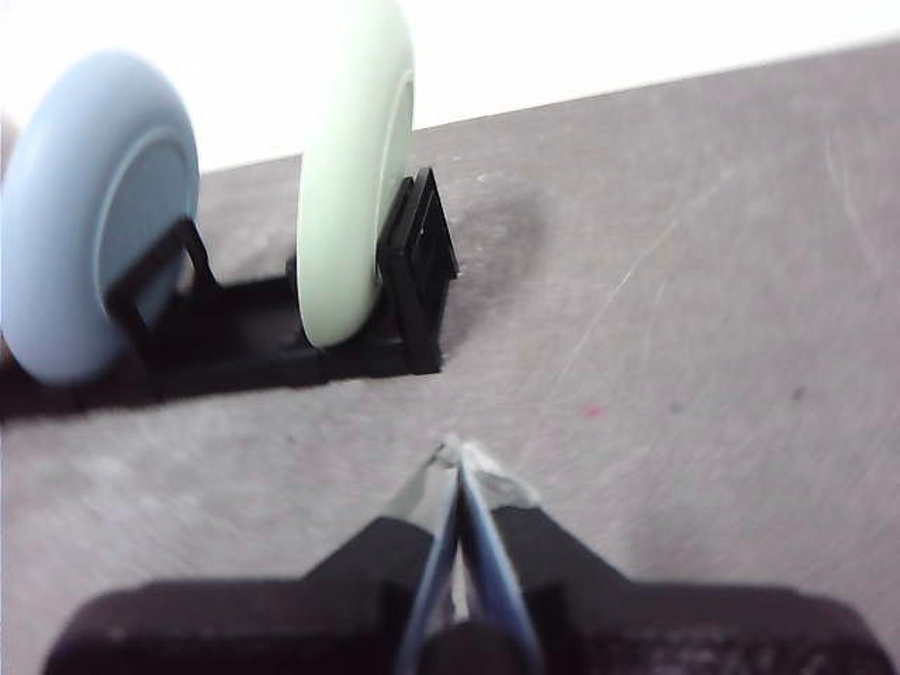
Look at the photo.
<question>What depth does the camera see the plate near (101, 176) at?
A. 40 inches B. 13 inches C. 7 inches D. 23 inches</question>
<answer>B.</answer>
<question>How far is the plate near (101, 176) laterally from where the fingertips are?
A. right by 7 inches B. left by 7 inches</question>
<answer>B.</answer>
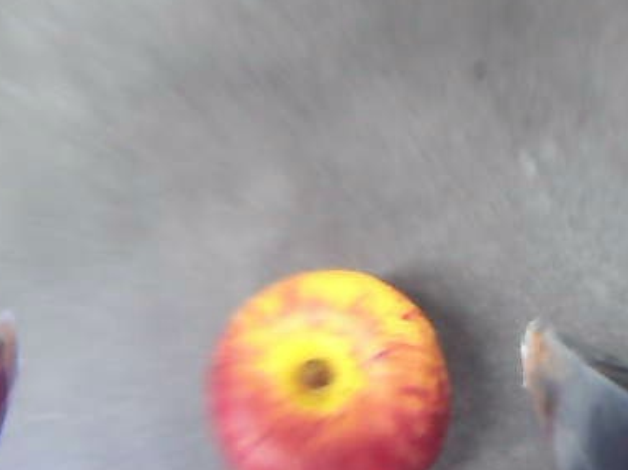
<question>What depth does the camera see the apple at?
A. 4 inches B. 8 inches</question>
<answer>B.</answer>
